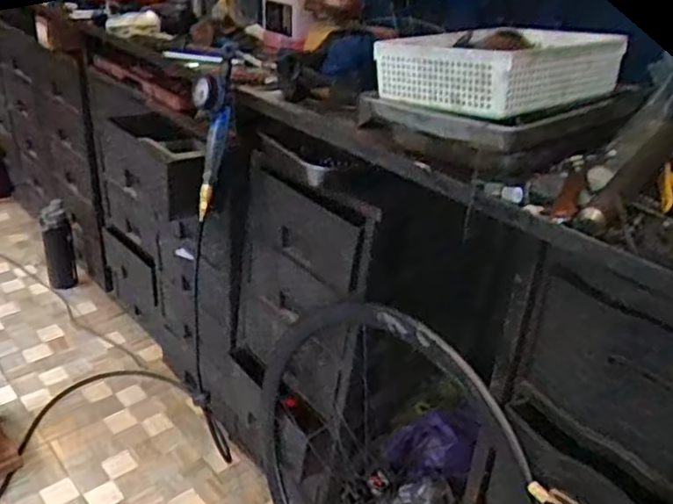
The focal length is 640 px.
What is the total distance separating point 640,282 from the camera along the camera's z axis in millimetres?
684

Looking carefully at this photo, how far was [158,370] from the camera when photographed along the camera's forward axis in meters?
1.77

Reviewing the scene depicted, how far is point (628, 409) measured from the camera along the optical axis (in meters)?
0.76

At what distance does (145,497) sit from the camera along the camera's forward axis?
1.40m

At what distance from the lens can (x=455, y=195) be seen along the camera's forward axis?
2.863 ft

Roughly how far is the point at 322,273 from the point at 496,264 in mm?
379

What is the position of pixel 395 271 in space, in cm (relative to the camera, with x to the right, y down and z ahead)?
(9.8, 3.3, 106.3)

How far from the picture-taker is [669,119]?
0.93m

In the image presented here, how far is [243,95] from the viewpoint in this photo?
48.48 inches

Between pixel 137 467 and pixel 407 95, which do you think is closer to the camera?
pixel 407 95

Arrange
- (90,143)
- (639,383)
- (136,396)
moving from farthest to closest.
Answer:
(90,143) > (136,396) > (639,383)

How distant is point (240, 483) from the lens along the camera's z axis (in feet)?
4.77

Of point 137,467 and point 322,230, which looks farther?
point 137,467

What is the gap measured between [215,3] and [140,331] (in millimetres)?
954

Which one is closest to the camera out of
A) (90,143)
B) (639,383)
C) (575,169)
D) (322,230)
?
(639,383)

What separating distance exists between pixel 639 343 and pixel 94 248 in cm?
174.8

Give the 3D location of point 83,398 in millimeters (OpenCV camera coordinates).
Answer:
(-659, 381, 1670)

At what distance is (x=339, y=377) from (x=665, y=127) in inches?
26.98

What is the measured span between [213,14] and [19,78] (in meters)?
0.86

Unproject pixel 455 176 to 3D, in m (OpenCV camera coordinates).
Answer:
(0.161, -0.103, 0.868)

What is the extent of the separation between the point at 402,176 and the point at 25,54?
5.468 feet

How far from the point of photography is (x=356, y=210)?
1.05 meters

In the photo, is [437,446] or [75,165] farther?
[75,165]
